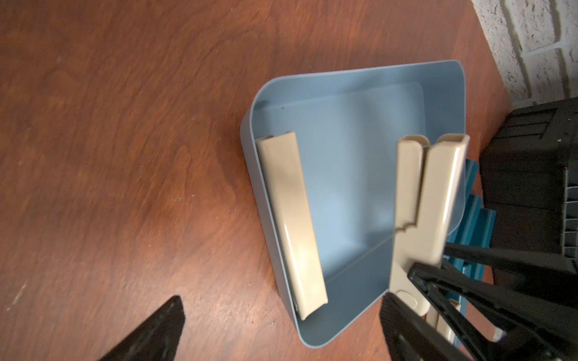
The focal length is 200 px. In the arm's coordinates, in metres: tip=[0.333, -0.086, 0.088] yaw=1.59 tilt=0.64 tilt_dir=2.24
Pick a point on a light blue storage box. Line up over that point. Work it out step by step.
Light blue storage box: pixel (348, 112)
Spot straight below the gripper: (237, 243)
Offset right in the picture ≈ 0.113 m
Offset up in the picture ≈ 0.105 m
Picture right, in the arm's axes = (cos(yaw), sin(yaw)) = (cos(1.59), sin(1.59)) = (-0.019, 1.000)
Picture up, in the arm's axes = (-sin(yaw), cos(yaw)) = (-1.000, -0.019)
Move = offset right × picture right + offset up × picture up = 0.113 × (-0.019, 1.000) + 0.105 × (-1.000, -0.019) = (-0.107, 0.111) m
New position = tip + move = (0.333, -0.086) + (-0.107, 0.111) = (0.226, 0.025) m
Length of the move = √((-0.107)² + 0.111²) = 0.154 m
Lined up already (within 0.02 m)? 0.154 ≥ 0.02, so no
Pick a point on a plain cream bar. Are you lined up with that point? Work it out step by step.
Plain cream bar: pixel (278, 151)
Spot straight below the gripper: (237, 243)
Offset right in the picture ≈ 0.015 m
Offset up in the picture ≈ 0.066 m
Picture right, in the arm's axes = (cos(yaw), sin(yaw)) = (cos(1.59), sin(1.59)) = (-0.019, 1.000)
Picture up, in the arm's axes = (-sin(yaw), cos(yaw)) = (-1.000, -0.019)
Move = offset right × picture right + offset up × picture up = 0.015 × (-0.019, 1.000) + 0.066 × (-1.000, -0.019) = (-0.066, 0.014) m
New position = tip + move = (0.333, -0.086) + (-0.066, 0.014) = (0.267, -0.072) m
Length of the move = √((-0.066)² + 0.014²) = 0.067 m
Lined up (within 0.02 m)? 0.067 ≥ 0.02, so no
